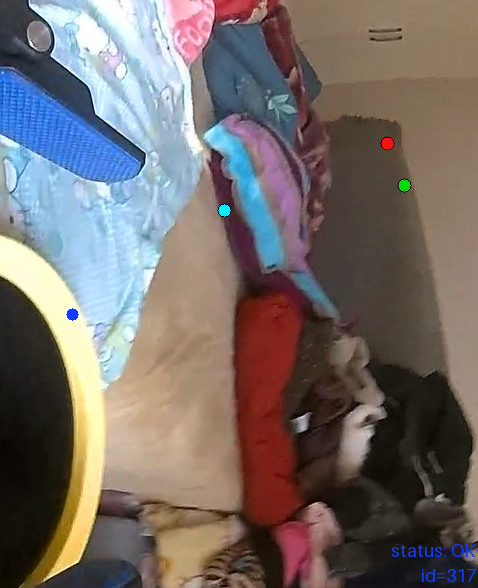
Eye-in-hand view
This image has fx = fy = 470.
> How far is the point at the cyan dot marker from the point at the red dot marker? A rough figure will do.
169 centimetres.
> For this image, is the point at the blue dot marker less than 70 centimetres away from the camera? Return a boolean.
True
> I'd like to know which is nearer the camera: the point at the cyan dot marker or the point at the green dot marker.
The point at the cyan dot marker.
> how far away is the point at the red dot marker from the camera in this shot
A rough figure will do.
235 centimetres.
